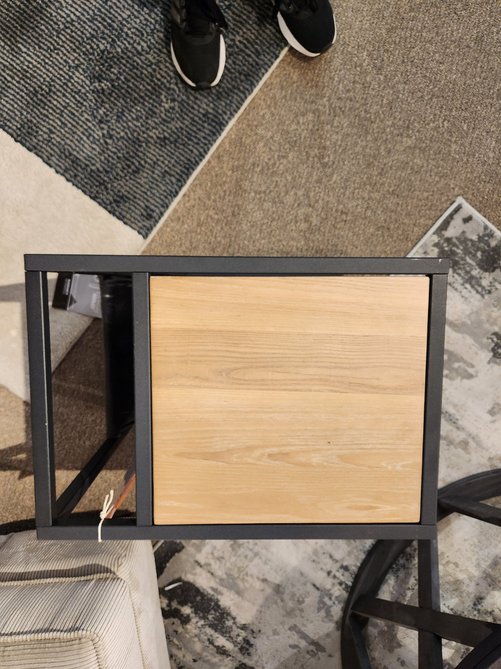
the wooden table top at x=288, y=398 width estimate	29 centimetres
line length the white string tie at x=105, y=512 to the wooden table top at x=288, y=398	24 centimetres
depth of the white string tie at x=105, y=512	56 centimetres
